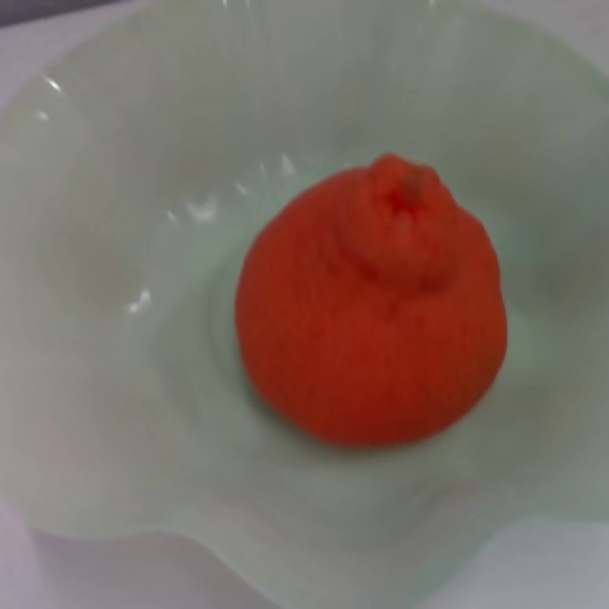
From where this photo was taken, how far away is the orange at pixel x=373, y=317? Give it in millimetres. Roughly 214 millimetres from the viewpoint.
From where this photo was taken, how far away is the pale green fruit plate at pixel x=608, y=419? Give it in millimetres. Roughly 230 millimetres from the viewpoint.
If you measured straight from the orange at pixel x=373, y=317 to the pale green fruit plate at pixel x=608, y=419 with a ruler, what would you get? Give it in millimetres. roughly 77 millimetres
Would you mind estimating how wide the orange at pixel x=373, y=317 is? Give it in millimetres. Somewhere near 84 millimetres.
